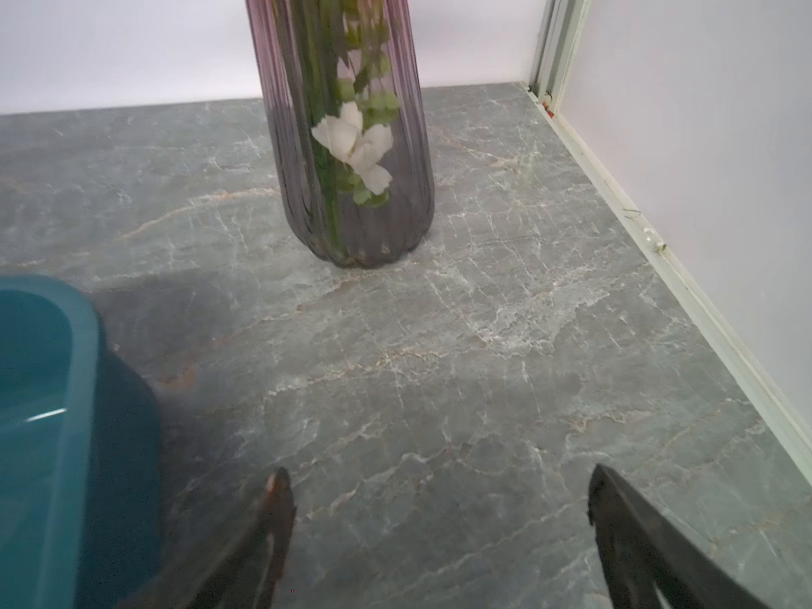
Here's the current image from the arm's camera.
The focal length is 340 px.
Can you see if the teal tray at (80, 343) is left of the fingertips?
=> Yep.
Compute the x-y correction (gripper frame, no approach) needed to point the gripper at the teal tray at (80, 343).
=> 12.2 centimetres left; 2.3 centimetres up.
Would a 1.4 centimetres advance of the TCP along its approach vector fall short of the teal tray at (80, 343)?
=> Yep.
